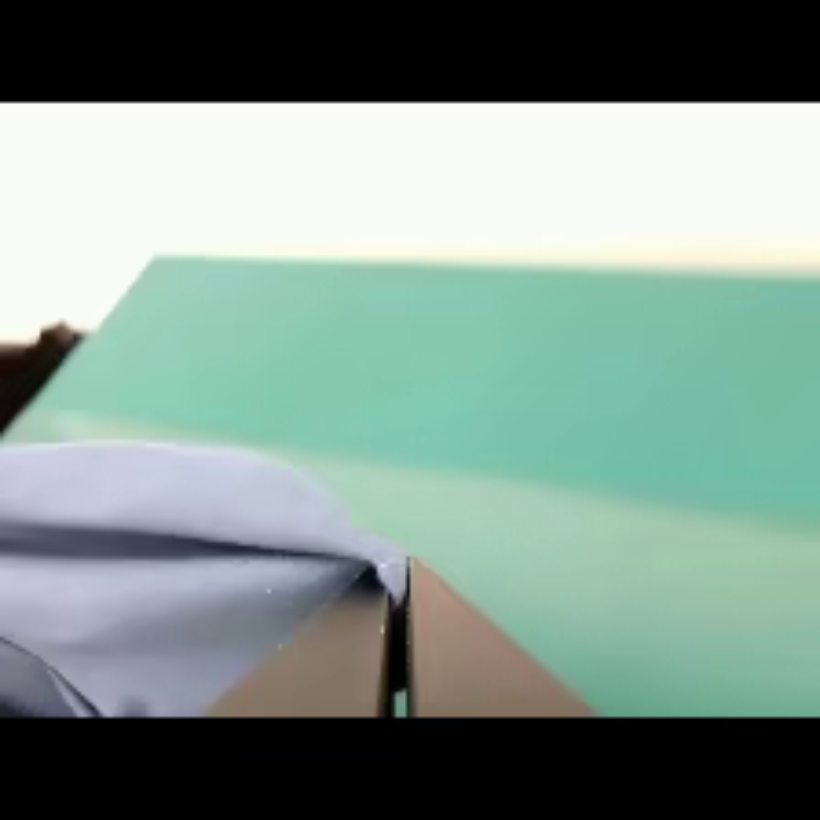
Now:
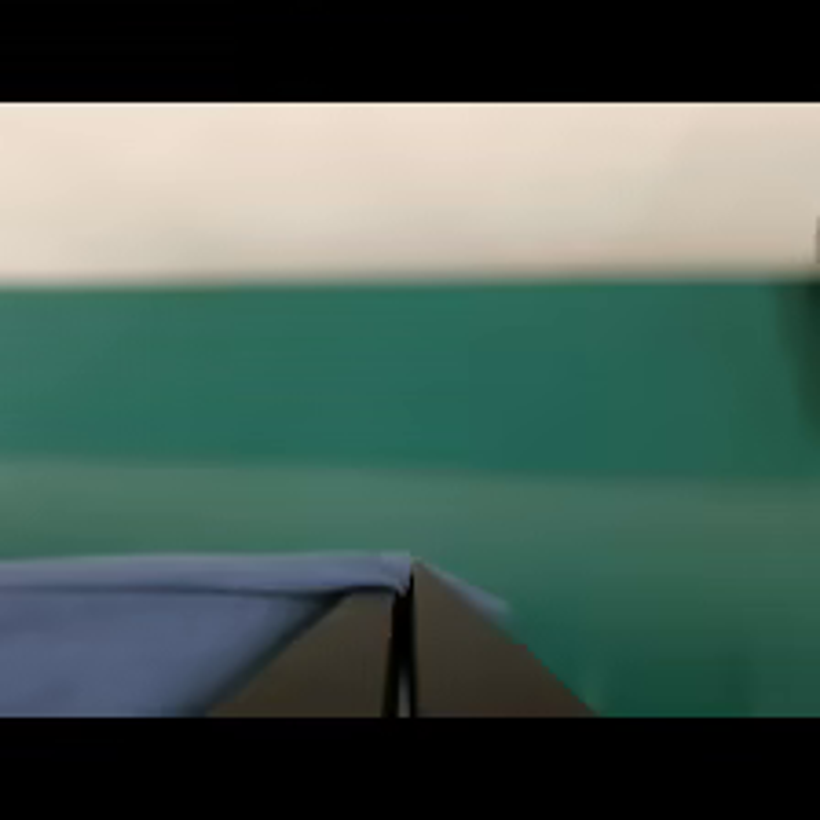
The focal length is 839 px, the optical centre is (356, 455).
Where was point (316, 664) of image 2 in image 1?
on the gripper
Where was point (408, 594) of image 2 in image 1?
on the gripper
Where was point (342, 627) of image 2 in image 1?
on the gripper
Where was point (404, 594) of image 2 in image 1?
on the gripper
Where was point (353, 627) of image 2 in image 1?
on the gripper
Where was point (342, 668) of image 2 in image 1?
on the gripper
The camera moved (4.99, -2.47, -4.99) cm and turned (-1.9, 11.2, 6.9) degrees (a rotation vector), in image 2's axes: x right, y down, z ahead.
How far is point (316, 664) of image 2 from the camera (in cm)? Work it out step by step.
Match in image 1: it moves with the camera, so can't triangulate
Depth by eye ≈ 11.7 cm
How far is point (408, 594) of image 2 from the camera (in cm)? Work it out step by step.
Match in image 1: it moves with the camera, so can't triangulate
Depth by eye ≈ 14.7 cm
